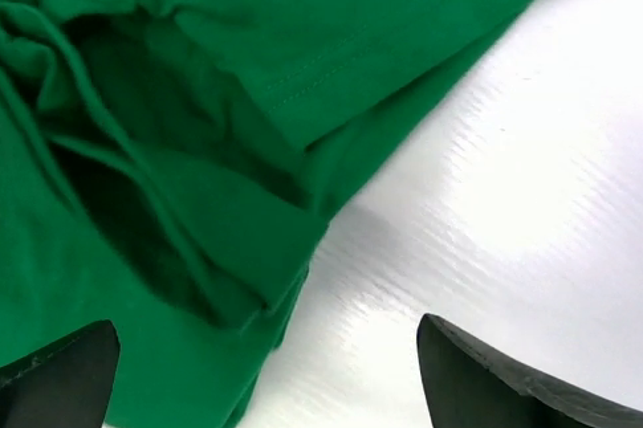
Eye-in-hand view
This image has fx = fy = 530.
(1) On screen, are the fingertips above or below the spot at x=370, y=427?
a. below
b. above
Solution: b
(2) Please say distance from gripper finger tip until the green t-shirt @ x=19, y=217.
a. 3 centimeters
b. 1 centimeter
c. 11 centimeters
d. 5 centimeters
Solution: c
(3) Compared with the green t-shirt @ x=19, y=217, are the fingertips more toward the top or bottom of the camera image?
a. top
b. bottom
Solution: b
